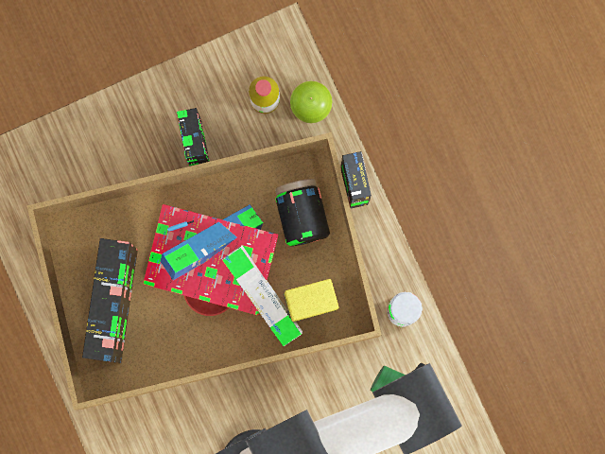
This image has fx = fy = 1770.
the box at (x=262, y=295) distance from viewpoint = 3.39 meters.
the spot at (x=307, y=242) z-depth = 3.46 meters.
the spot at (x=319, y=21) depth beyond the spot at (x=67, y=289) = 0.95 meters.
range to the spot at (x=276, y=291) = 3.48 meters.
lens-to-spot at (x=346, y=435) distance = 2.72 meters.
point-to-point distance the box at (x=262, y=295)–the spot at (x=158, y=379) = 0.28 meters.
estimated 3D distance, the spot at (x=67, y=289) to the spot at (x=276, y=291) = 0.41 meters.
